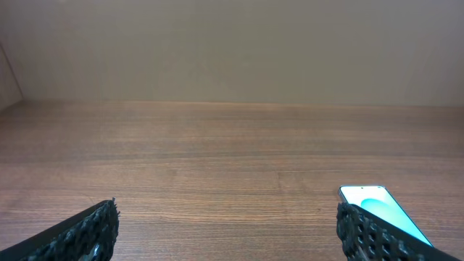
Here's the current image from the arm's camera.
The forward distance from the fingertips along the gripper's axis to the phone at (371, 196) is 18.6 centimetres.
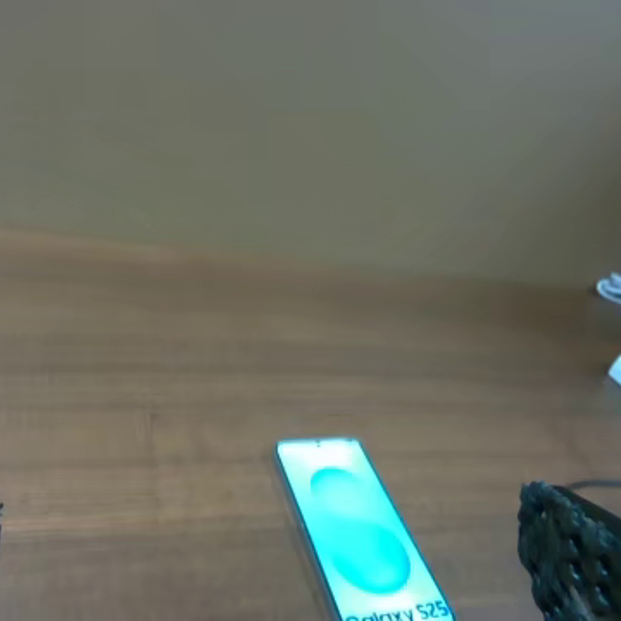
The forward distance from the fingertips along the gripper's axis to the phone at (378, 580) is 15.1 centimetres.
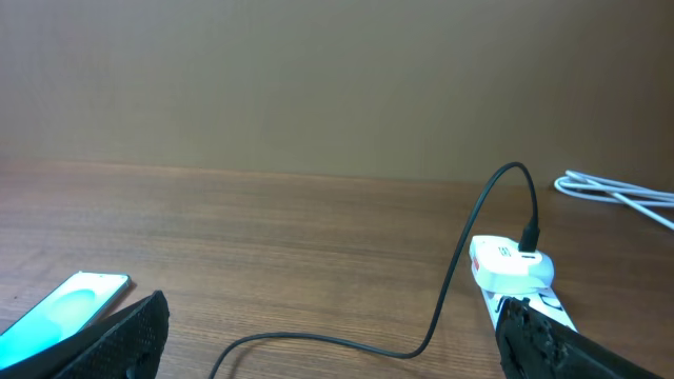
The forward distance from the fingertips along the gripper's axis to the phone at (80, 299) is 19.0 centimetres.
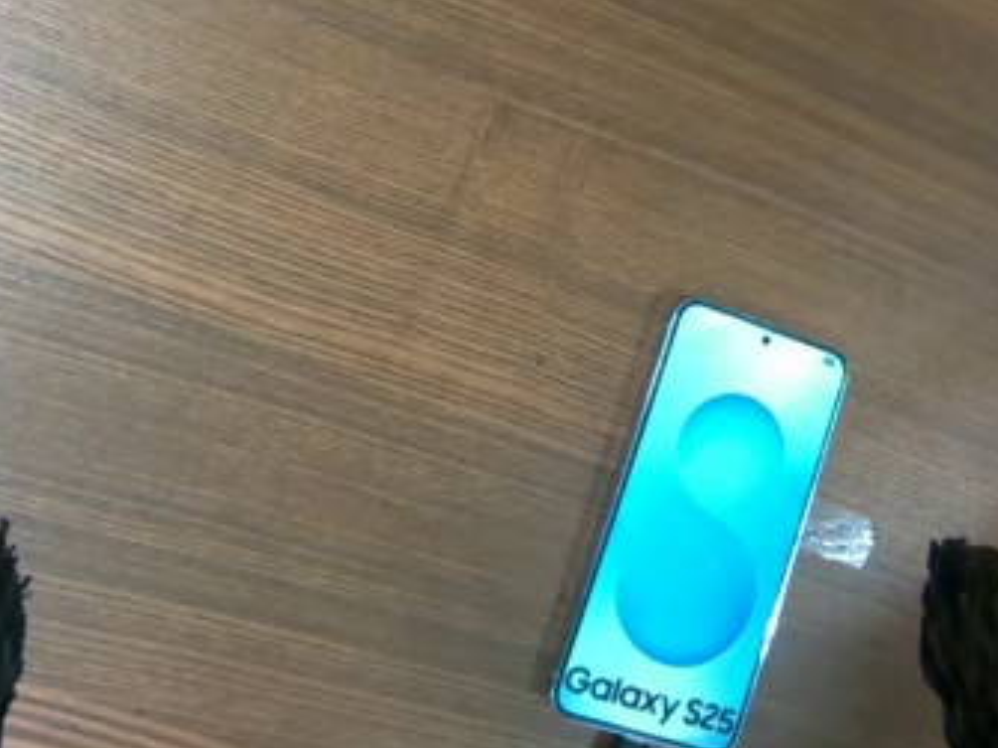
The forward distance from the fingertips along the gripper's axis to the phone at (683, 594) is 17.3 centimetres.
